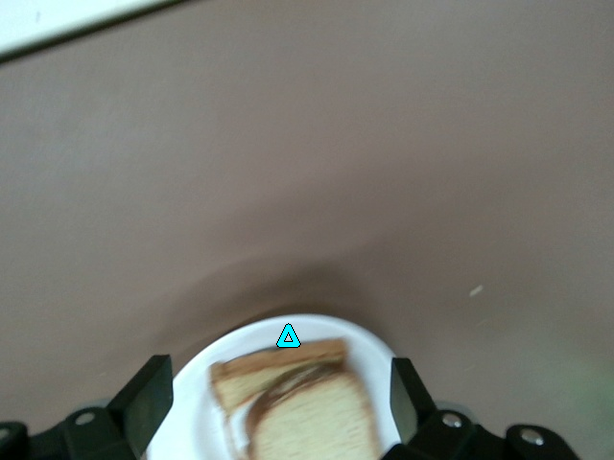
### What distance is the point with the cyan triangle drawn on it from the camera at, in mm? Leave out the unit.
308

